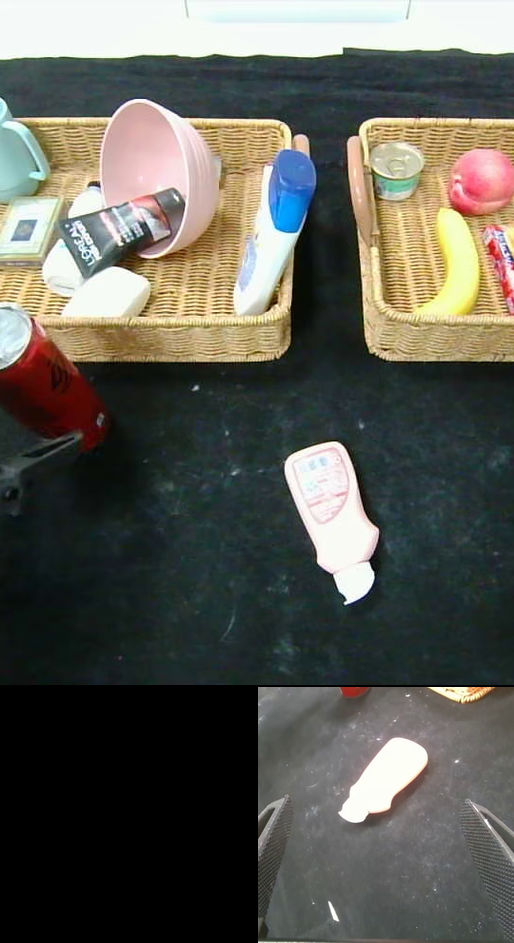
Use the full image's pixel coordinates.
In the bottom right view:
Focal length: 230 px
Question: Give the true size of the pink squeeze bottle at (389, 776) along its longest axis.
Answer: Roughly 11.9cm

Question: Which one is deeper in the image, the pink squeeze bottle at (389, 776) or the black table at (276, 765)?
Answer: The black table

Question: Measure how far the black table at (276, 765) and the pink squeeze bottle at (389, 776) are from each other.
Answer: Roughly 21.4cm

